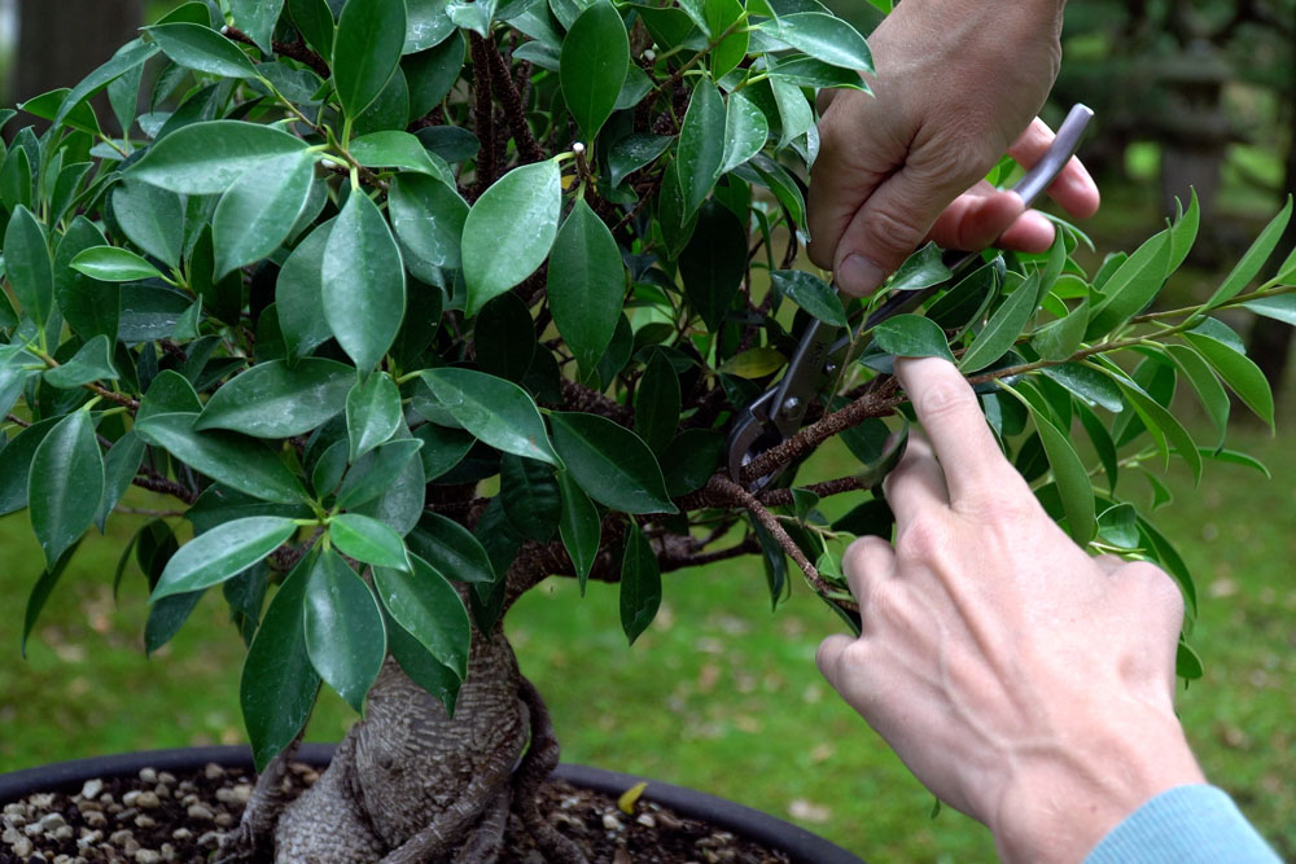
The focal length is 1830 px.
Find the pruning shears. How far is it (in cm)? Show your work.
Pixel: (840, 341)
Opposite edges: (726, 457), (1091, 115)
Size in the image = sqrt((1091 - 726)^2 + (457 - 115)^2) = 500 px
Real size: about 19.4 cm
Depth = focal length * real size / size in the image = 1830 * 19.4 / 500 = 71.0 cm
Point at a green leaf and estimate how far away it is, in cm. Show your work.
Pixel: (280, 671)
Opposite edges: (262, 770), (306, 555)
Size in the image = sqrt((306 - 262)^2 + (770 - 555)^2) = 219 px
Real size: about 6.8 cm
Depth = focal length * real size / size in the image = 1830 * 6.8 / 219 = 56.8 cm
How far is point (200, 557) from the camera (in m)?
0.537
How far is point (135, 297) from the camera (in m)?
0.652
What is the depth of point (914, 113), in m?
0.688
